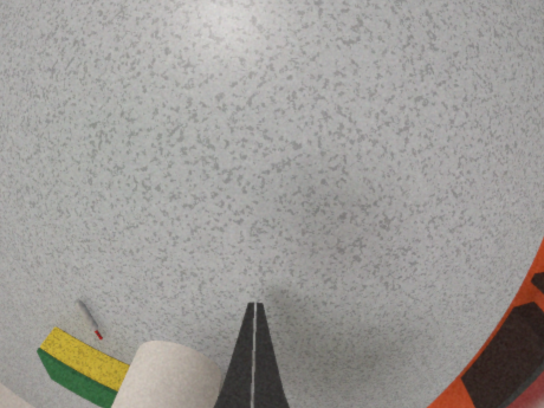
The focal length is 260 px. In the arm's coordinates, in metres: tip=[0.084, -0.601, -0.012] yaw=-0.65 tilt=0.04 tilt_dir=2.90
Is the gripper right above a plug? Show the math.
Plug: at (86, 317)
Going straight down, the gripper lands at: (258, 268)
Offset right in the picture: about -0.139 m
Offset up in the picture: about -0.067 m
Picture right, in the arm's axes = (cos(yaw), sin(yaw)) = (cos(-0.65), sin(-0.65)) = (0.796, -0.605)
Picture up, in the arm's axes = (-sin(yaw), cos(yaw)) = (0.605, 0.796)
Move = offset right * picture right + offset up * picture up = -0.139 * (0.796, -0.605) + (-0.067) * (0.605, 0.796) = (-0.151, 0.031) m
Goal = tip + move = (0.084, -0.601) + (-0.151, 0.031) = (-0.067, -0.570) m
Distance to move = sqrt((-0.151)^2 + 0.031^2) = 0.154 m
Lined up (within 0.02 m)? 0.154 >= 0.02, so no
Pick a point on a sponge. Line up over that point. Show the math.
Sponge: at (82, 368)
Going straight down, the gripper lands at: (258, 268)
Offset right in the picture: about -0.160 m
Offset up in the picture: about -0.124 m
Picture right, in the arm's axes = (cos(yaw), sin(yaw)) = (cos(-0.65), sin(-0.65)) = (0.796, -0.605)
Picture up, in the arm's axes = (-sin(yaw), cos(yaw)) = (0.605, 0.796)
Move = offset right * picture right + offset up * picture up = -0.160 * (0.796, -0.605) + (-0.124) * (0.605, 0.796) = (-0.202, -0.002) m
Goal = tip + move = (0.084, -0.601) + (-0.202, -0.002) = (-0.118, -0.603) m
Distance to move = sqrt((-0.202)^2 + (-0.002)^2) = 0.202 m
Lined up before the move (within 0.02 m)? 0.202 >= 0.02, so no
